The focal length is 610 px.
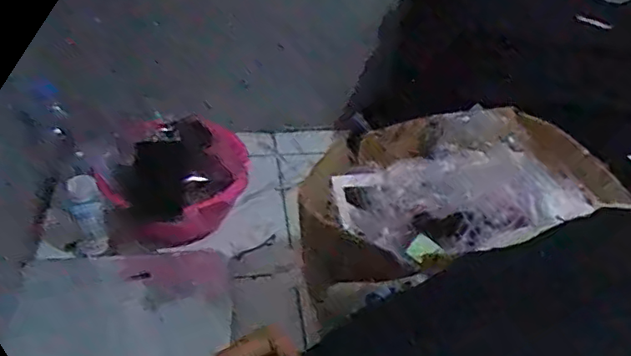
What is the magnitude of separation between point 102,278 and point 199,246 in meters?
0.150

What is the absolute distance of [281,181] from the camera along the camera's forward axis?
105.4 centimetres

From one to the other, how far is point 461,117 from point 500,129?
0.052m

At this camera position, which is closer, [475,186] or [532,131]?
[475,186]

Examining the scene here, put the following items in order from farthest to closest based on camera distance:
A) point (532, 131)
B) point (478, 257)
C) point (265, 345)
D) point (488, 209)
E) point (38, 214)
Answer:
point (38, 214) → point (532, 131) → point (488, 209) → point (478, 257) → point (265, 345)

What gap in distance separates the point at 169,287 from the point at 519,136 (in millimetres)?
531

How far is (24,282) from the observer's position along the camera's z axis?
87.2 centimetres

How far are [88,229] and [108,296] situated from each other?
10.3 centimetres

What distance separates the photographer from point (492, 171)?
673 millimetres

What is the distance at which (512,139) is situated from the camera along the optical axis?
0.737m

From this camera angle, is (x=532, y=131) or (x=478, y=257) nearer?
(x=478, y=257)

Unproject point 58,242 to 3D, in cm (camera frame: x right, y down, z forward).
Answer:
(-36.7, 9.3, 86.7)

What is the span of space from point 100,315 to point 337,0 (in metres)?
0.593

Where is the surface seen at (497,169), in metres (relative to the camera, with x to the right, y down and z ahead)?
(0.204, -0.010, 0.676)

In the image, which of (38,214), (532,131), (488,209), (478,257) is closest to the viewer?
(478,257)

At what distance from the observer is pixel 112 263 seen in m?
0.875

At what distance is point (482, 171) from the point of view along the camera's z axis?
674 millimetres

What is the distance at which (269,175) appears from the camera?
3.440 ft

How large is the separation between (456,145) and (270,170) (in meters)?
0.430

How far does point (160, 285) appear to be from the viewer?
886 millimetres

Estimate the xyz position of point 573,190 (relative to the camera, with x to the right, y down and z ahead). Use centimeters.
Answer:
(29.3, 1.5, 68.8)

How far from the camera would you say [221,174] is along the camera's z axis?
88.2cm
